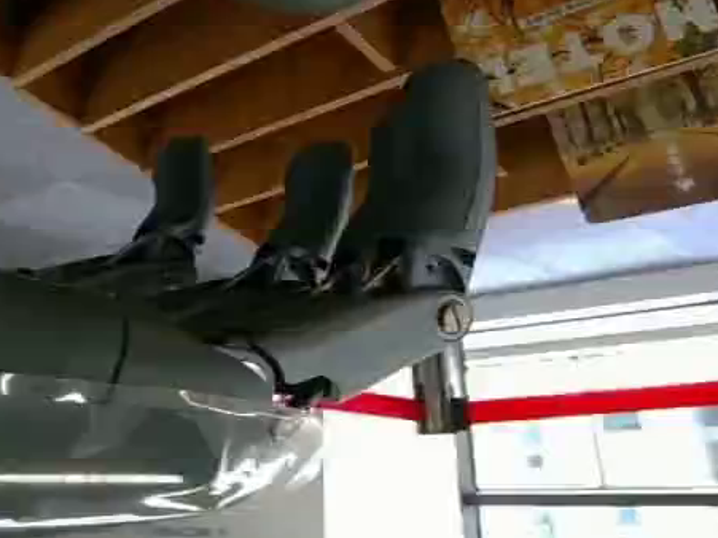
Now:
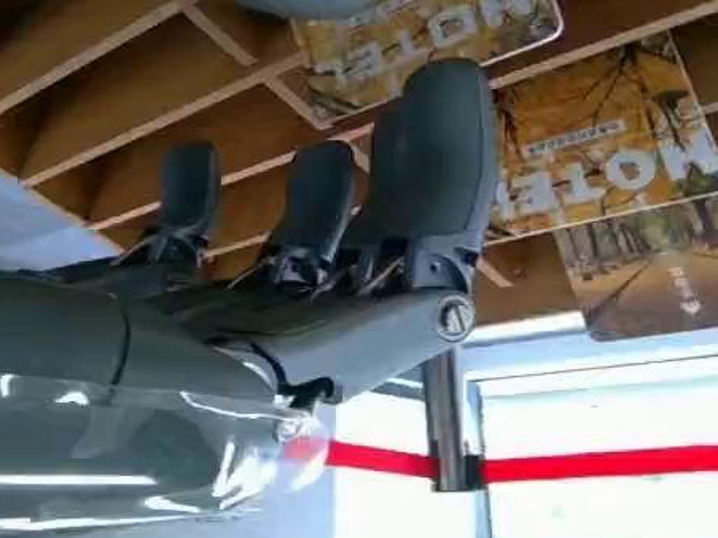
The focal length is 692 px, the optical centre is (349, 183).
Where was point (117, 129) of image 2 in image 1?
[111, 17]
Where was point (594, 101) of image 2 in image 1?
out of view
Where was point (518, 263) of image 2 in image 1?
[513, 156]
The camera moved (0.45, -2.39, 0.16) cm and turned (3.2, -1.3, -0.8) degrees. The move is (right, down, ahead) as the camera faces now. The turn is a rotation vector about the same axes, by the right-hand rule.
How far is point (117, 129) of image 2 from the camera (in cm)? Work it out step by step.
Same point in image 1: (111, 17)
Lens distortion: small
Corrected for the turn = (111, 17) rotated by (-3.2, 1.3, 0.8) degrees = (133, 55)
Parallax in y = 55 − 129 = -74 px
Pixels from centre = 55 − 183 = -128 px
Depth = (focal length × move down − pixels from centre × move ahead) / parallax = (692 × (-2.39) − (-128) × 0.16) / (-74) = (-1653.88 − (-20.48)) / (-74) = -1633.4 / (-74) = 22.1 cm
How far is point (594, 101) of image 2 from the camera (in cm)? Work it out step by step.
Same point in image 1: out of view, so can't triangulate
Depth ≈ 18.1 cm
